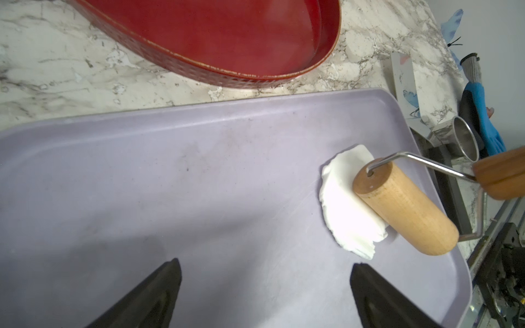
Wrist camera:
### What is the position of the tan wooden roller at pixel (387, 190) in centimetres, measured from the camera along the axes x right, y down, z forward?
(10.2, 1.8, 15.3)

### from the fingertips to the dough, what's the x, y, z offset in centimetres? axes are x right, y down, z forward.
(8.9, 0.3, 8.4)

